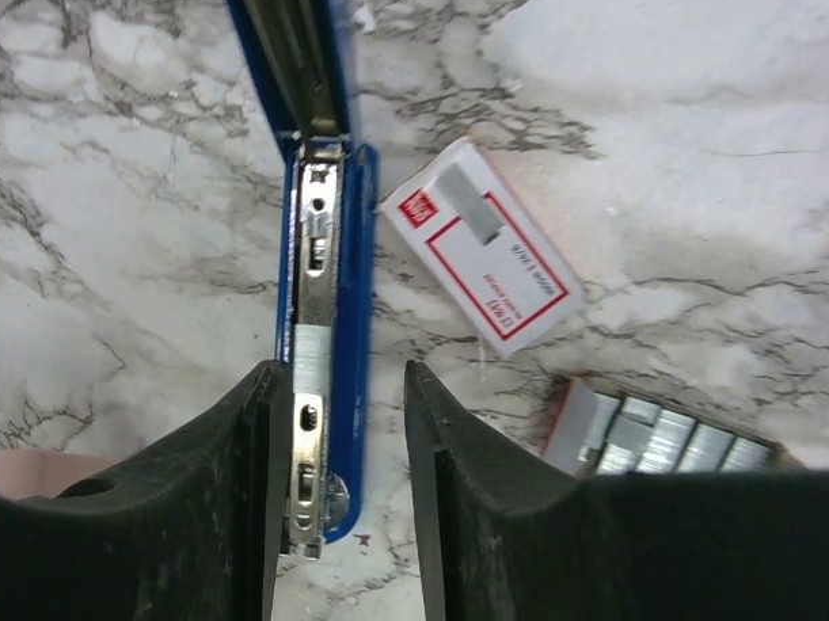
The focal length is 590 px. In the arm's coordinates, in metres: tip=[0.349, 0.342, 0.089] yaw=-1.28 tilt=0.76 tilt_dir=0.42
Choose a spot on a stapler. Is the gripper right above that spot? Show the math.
Stapler: at (289, 10)
Going straight down, the gripper lands at: (376, 327)
Offset right in the picture ≈ -0.007 m
Offset up in the picture ≈ 0.080 m
Picture right, in the arm's axes = (cos(yaw), sin(yaw)) = (cos(-1.28), sin(-1.28)) = (0.287, -0.958)
Picture up, in the arm's axes = (-sin(yaw), cos(yaw)) = (0.958, 0.287)
Move = offset right × picture right + offset up × picture up = -0.007 × (0.287, -0.958) + 0.080 × (0.958, 0.287) = (0.075, 0.030) m
New position = tip + move = (0.349, 0.342) + (0.075, 0.030) = (0.424, 0.372) m
Length of the move = √(0.075² + 0.030²) = 0.081 m
Lined up (within 0.02 m)? 0.081 ≥ 0.02, so no
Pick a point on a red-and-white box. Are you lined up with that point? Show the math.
Red-and-white box: at (453, 210)
Going straight down, the gripper lands at: (376, 327)
Offset right in the picture ≈ 0.027 m
Offset up in the picture ≈ 0.042 m
Picture right, in the arm's axes = (cos(yaw), sin(yaw)) = (cos(-1.28), sin(-1.28)) = (0.287, -0.958)
Picture up, in the arm's axes = (-sin(yaw), cos(yaw)) = (0.958, 0.287)
Move = offset right × picture right + offset up × picture up = 0.027 × (0.287, -0.958) + 0.042 × (0.958, 0.287) = (0.048, -0.014) m
New position = tip + move = (0.349, 0.342) + (0.048, -0.014) = (0.397, 0.328) m
Length of the move = √(0.048² + (-0.014)²) = 0.050 m
Lined up (within 0.02 m)? 0.050 ≥ 0.02, so no
